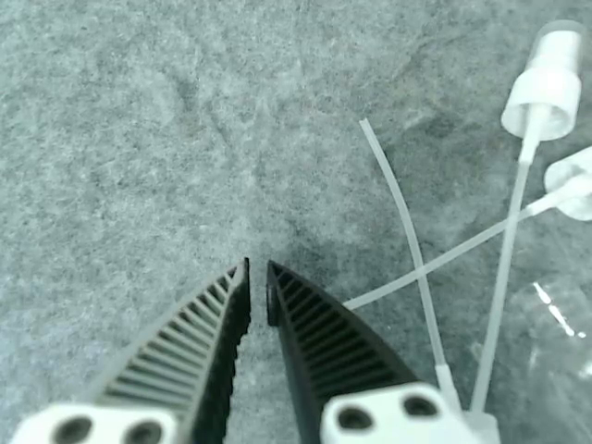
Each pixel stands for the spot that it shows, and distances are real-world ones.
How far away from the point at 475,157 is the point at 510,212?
0.023 m

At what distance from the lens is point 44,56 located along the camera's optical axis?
0.172 meters

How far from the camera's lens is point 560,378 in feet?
0.451

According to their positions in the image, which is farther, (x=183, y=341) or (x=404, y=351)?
(x=404, y=351)

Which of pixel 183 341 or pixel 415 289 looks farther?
pixel 415 289

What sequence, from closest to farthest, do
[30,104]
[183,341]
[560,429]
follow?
[183,341], [560,429], [30,104]

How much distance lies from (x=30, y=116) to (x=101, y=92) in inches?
1.18

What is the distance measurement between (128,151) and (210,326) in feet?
0.303

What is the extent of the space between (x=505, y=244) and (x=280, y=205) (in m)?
0.081

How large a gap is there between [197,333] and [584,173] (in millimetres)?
138

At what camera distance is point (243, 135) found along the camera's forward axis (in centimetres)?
16.1

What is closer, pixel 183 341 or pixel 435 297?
pixel 183 341

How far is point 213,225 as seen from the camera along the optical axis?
0.155 metres

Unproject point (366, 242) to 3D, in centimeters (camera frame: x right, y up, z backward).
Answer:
(2.6, -0.6, -15.1)

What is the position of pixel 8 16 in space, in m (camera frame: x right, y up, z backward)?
(-0.123, 0.090, -0.177)

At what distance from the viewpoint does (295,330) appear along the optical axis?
0.104m

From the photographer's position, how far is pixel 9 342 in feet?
0.495

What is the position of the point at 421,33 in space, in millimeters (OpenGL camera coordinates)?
(50, 77, -166)

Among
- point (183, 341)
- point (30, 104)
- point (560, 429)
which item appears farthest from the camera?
point (30, 104)

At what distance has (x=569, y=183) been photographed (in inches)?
5.72

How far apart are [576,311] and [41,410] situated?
187 mm

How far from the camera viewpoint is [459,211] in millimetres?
152

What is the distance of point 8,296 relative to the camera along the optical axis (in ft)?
0.506
